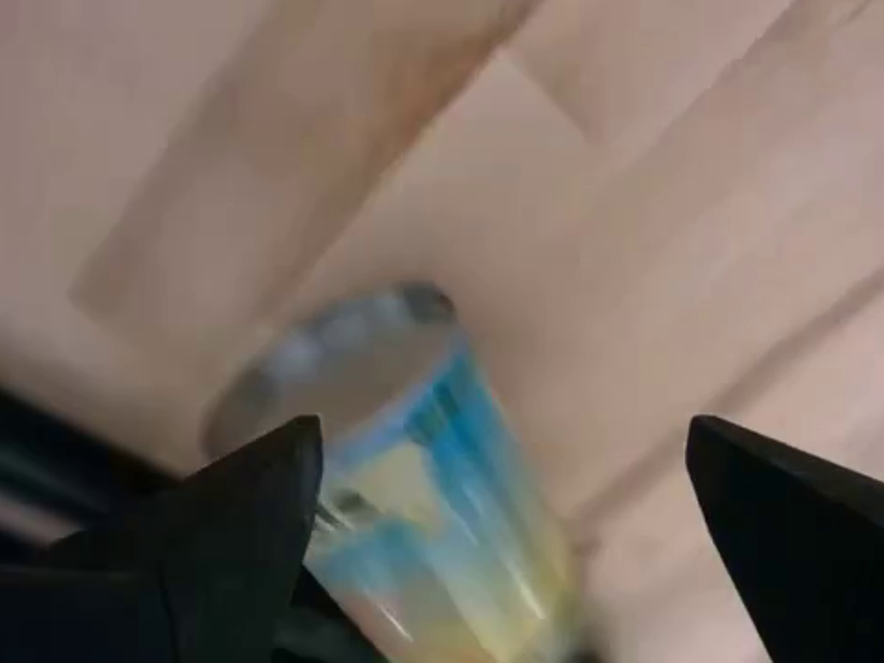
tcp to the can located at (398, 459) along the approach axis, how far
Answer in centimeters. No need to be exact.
roughly 2 centimetres
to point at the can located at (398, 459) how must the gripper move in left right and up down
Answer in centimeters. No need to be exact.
2 centimetres left and 2 centimetres down
